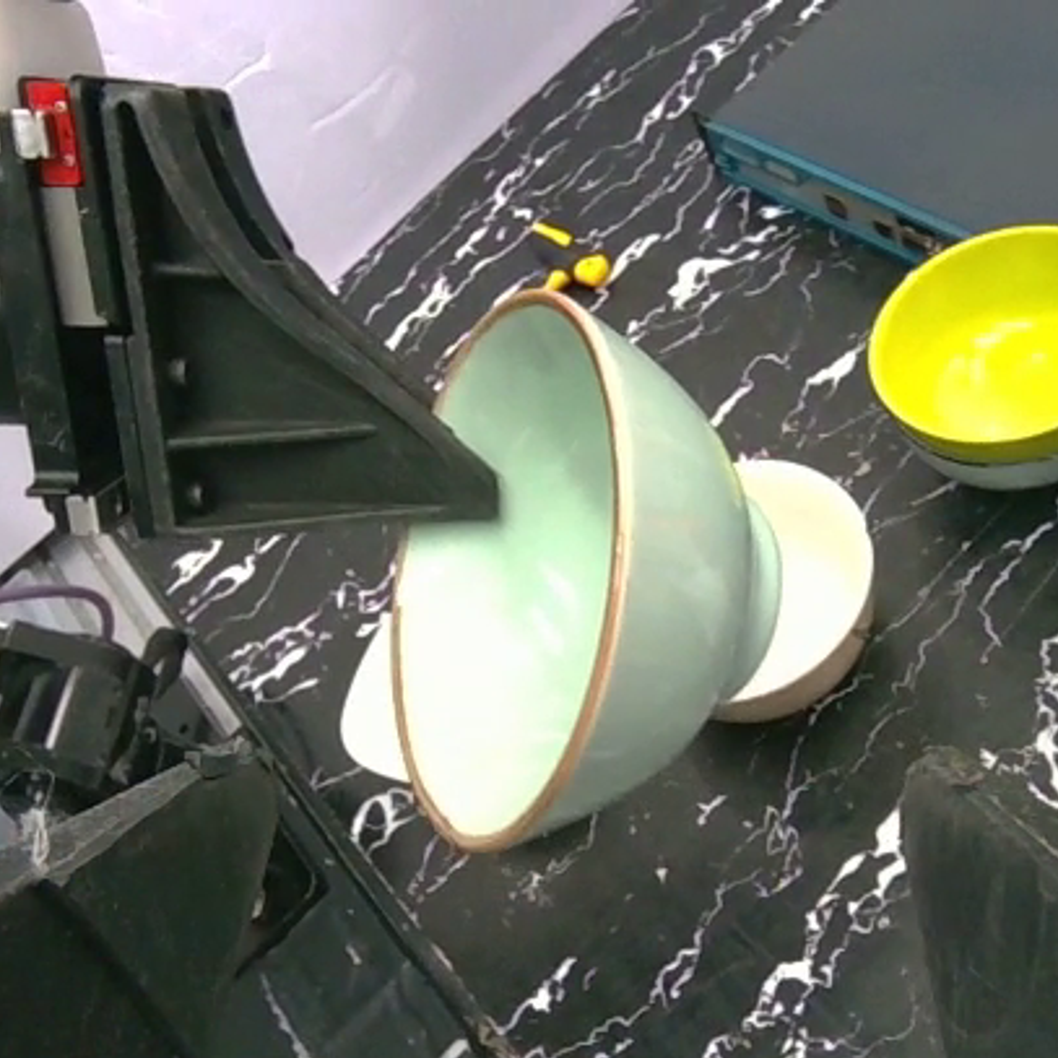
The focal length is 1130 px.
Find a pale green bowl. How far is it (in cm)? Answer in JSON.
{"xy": [518, 734], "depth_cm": 26.6}
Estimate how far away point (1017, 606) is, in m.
0.485
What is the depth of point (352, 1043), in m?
0.506
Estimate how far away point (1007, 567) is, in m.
0.496
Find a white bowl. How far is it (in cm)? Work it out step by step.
Pixel: (825, 617)
Edge pixels: (788, 714), (811, 468)
Apparent size = √((811 − 788)² + (714 − 468)²) = 247 px
True size ≈ 10.6 cm
Distance from the camera = focal length × true size / apparent size = 1130 × 10.6 / 247 = 48.5 cm
